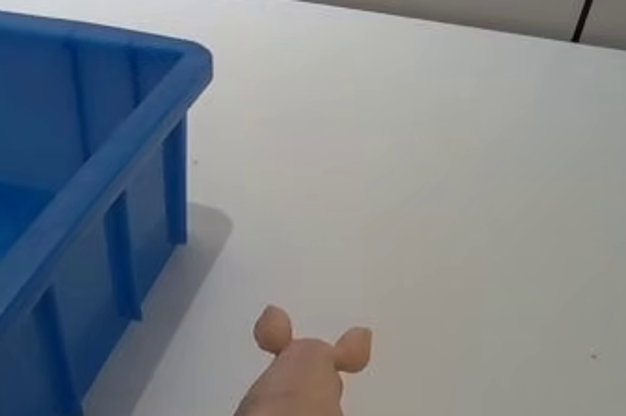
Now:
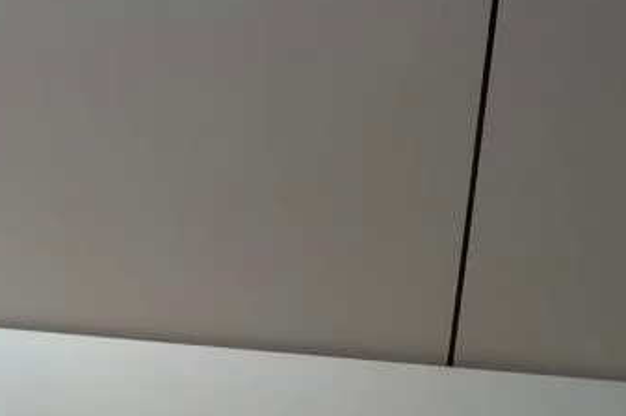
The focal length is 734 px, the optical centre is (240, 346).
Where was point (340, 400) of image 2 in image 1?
[440, 62]
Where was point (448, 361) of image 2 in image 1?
[574, 36]
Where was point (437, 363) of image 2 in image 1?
[561, 38]
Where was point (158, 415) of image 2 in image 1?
[222, 58]
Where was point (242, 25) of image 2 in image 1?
out of view
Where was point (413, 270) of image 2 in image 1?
out of view
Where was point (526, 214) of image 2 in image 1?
out of view
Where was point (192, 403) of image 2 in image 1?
[262, 51]
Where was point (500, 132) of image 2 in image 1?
out of view
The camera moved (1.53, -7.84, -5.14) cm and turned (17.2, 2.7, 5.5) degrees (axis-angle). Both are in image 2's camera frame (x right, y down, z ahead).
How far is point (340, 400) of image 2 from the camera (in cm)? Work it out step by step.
Same point in image 1: (440, 62)
Lens distortion: small
Corrected for the turn = (440, 62) rotated by (-17.2, -2.7, -5.5) degrees = (375, 282)
Disparity in y = 282 − 400 = -118 px
Pixels from centre = 282 − 346 = -64 px
Depth = (focal length × move down − pixels from centre × move ahead) ÷ disparity = (734 × (-7.84) − (-64) × (-5.14)) ÷ (-118) = (-5754.56 − 328.96) ÷ (-118) = -6083.52 ÷ (-118) = 51.6 cm
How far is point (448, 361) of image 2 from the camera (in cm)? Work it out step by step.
Same point in image 1: (574, 36)
Lens distortion: small
Corrected for the turn = (574, 36) rotated by (-17.2, -2.7, -5.5) degrees = (491, 250)
Disparity in y = 250 − 361 = -111 px
Pixels from centre = 250 − 346 = -96 px
Depth = (focal length × move down − pixels from centre × move ahead) ÷ disparity = (734 × (-7.84) − (-96) × (-5.14)) ÷ (-111) = (-5754.56 − 493.44) ÷ (-111) = -6248 ÷ (-111) = 56.3 cm
